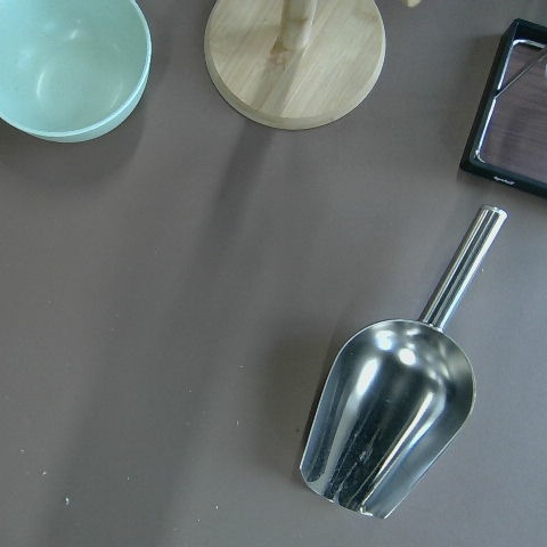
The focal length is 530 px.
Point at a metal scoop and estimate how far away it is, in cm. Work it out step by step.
Position in the image: (398, 393)
Endpoints: (371, 325), (473, 395)
Size in pixels = √((473 − 371)² + (395 − 325)²) = 124 px
Physical size ≈ 8.1 cm
Distance = focal length × physical size / size in pixels = 530 × 8.1 / 124 = 34.6 cm
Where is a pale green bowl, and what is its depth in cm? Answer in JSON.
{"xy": [62, 65], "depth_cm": 43.7}
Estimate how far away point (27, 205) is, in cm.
43.4
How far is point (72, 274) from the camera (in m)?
0.424
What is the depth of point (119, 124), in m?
0.410
